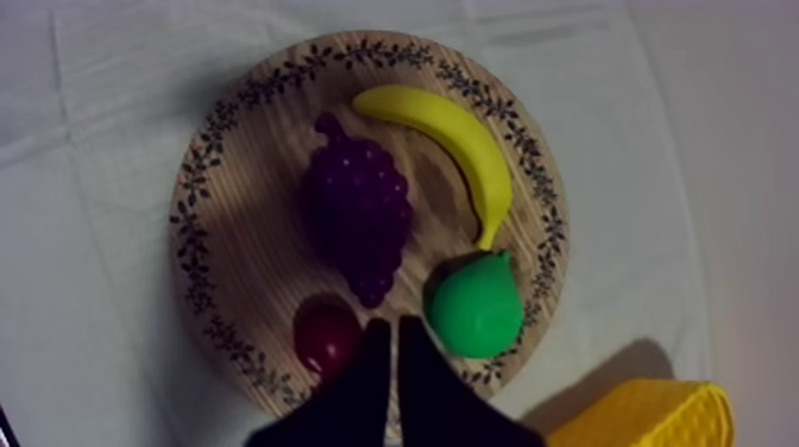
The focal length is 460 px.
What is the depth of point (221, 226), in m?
0.301
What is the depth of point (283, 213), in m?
0.317
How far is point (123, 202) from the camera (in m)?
0.283
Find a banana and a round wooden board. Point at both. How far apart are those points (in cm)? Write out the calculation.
Banana: at (409, 106), depth: about 31.7 cm
Round wooden board: at (251, 270), depth: about 30.7 cm
Offset across the image: about 15.9 cm
Depth offset = 31.7 - 30.7 = 1.0 cm
Straight-line distance = sqrt(offset across the image^2 + depth offset^2) = sqrt(15.9^2 + 1.0^2) = 15.9 cm
